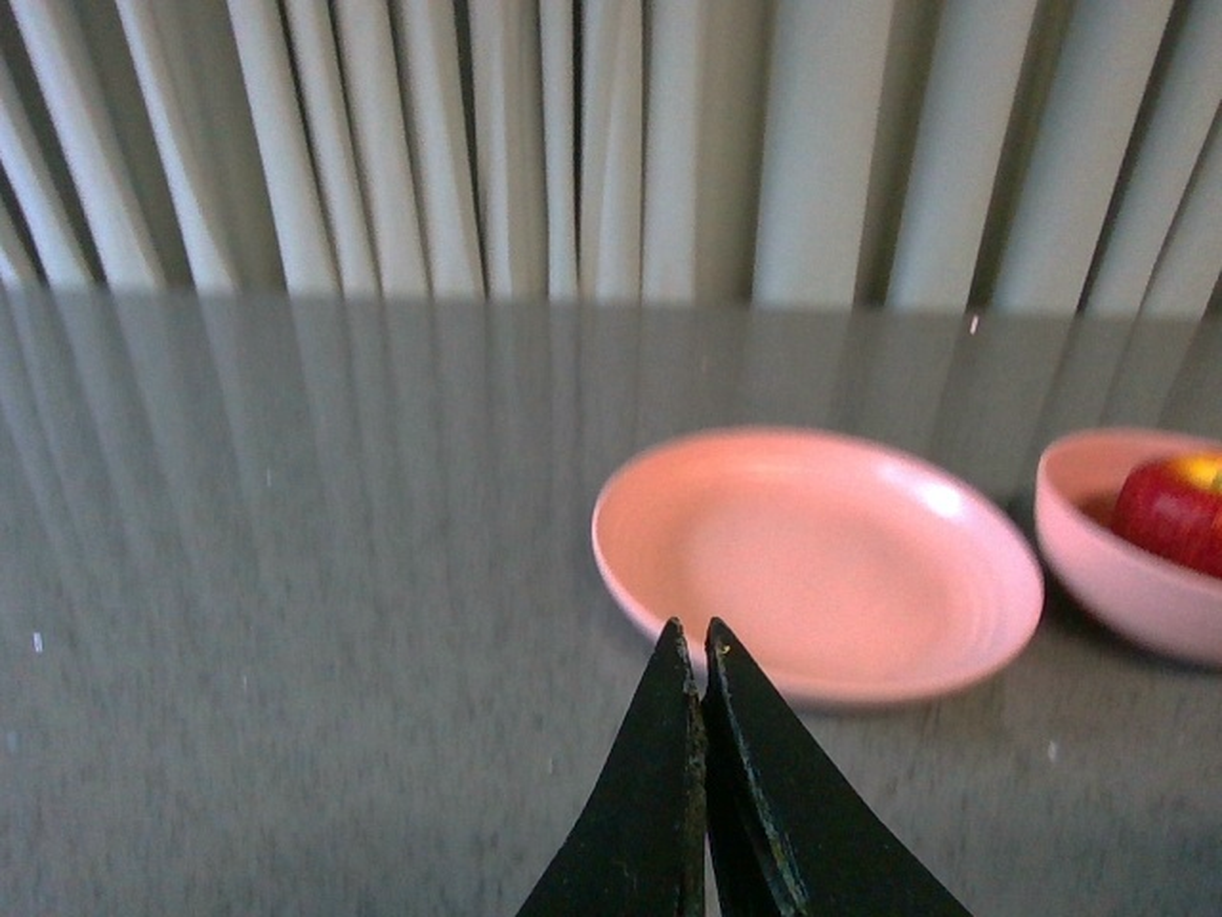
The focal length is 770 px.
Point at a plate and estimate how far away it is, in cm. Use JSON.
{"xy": [820, 556], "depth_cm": 36.7}
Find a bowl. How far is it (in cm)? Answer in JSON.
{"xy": [1131, 572], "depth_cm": 28.5}
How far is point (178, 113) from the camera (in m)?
0.640
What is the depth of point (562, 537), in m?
0.386
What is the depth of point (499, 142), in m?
0.644
